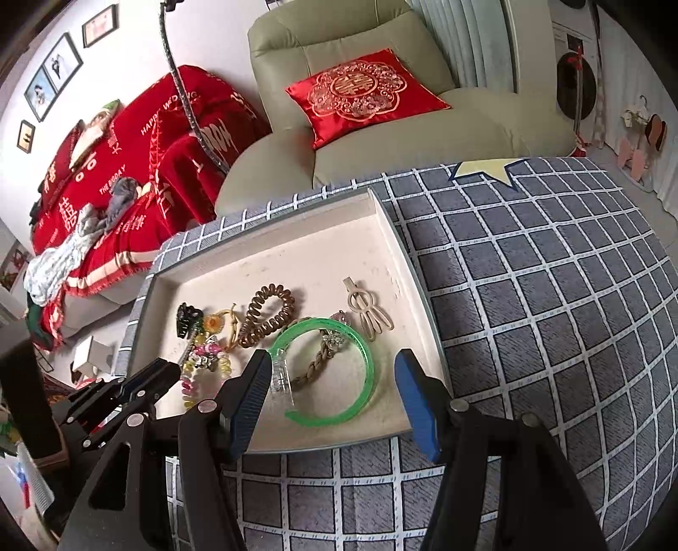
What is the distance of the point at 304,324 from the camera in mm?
189

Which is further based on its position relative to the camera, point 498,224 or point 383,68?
point 383,68

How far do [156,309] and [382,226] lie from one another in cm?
28.5

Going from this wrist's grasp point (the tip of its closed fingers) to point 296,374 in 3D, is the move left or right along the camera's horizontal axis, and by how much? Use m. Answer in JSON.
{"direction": "left", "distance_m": 0.028}

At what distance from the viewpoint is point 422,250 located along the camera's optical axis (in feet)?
0.724

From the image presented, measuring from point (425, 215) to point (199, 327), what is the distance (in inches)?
9.81

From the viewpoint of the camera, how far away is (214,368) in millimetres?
212

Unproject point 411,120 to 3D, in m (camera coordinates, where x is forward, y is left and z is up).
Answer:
(0.553, -0.206, 0.439)

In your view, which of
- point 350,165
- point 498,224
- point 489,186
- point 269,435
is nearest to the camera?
point 269,435

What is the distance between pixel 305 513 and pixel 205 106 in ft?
4.558

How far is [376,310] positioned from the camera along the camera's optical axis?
0.196 meters

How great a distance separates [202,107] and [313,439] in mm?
1319

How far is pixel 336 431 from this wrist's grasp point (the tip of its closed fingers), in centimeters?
6.5

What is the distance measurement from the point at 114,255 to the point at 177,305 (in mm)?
942

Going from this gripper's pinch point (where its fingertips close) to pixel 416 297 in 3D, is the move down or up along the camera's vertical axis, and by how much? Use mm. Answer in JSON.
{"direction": "up", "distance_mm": 31}

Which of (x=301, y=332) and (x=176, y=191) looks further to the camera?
(x=176, y=191)

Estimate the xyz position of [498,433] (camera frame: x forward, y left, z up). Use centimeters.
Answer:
(6.2, -5.4, -4.7)

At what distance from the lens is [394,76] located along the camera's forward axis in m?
0.587

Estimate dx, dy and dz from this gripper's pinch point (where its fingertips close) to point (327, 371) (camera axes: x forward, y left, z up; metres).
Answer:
(0.053, 0.004, -0.023)

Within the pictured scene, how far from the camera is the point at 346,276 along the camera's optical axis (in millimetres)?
227

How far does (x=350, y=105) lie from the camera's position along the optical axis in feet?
1.960

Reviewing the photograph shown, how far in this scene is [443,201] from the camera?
24.6 centimetres

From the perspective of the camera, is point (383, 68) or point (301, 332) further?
point (383, 68)

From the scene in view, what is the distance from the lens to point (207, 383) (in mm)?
205

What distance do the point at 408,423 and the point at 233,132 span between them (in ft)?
3.934

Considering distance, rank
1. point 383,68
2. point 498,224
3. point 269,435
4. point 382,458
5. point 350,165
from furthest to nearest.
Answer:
point 383,68 > point 350,165 > point 498,224 > point 269,435 > point 382,458

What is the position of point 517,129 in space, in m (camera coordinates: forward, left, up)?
(0.420, -0.450, 0.389)
